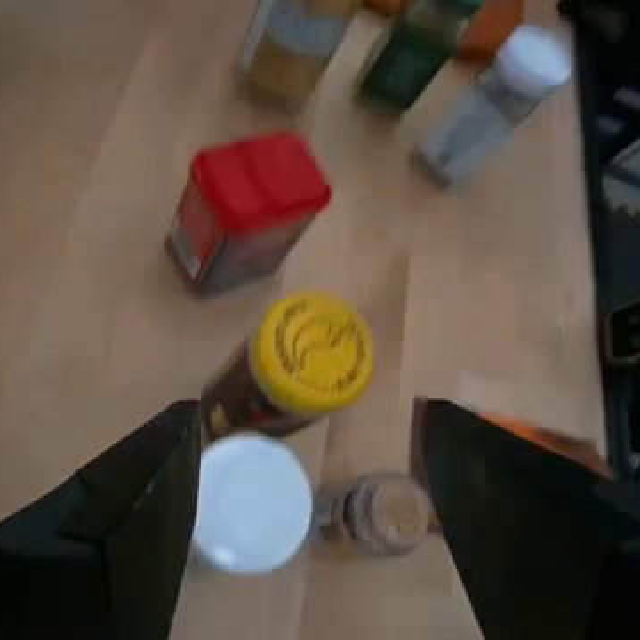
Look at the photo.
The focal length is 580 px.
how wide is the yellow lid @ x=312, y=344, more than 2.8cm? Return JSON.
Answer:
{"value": true}
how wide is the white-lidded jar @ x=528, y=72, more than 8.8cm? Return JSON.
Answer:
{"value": false}
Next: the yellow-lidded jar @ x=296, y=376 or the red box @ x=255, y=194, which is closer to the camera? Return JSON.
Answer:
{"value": "yellow-lidded jar"}
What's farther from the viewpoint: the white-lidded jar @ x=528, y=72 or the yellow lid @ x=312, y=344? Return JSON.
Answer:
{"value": "white-lidded jar"}
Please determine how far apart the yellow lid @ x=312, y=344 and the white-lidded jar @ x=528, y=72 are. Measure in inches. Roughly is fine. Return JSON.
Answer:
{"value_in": 10}
